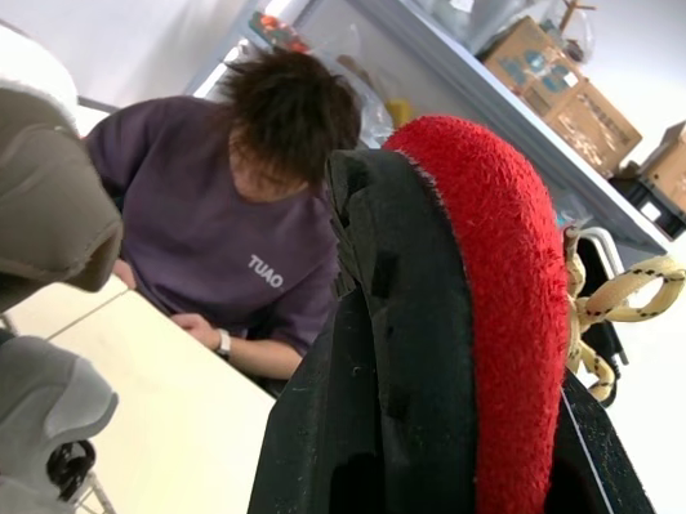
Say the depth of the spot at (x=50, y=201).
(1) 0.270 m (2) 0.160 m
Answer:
(2) 0.160 m
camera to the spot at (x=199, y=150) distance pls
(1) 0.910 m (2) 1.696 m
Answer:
(1) 0.910 m
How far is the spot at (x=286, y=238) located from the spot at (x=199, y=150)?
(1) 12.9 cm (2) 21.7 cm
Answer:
(2) 21.7 cm
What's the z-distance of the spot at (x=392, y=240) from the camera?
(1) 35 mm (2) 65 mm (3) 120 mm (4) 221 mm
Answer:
(2) 65 mm
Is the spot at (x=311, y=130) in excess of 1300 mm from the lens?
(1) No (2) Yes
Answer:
(1) No
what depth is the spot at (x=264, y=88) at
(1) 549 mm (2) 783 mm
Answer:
(2) 783 mm
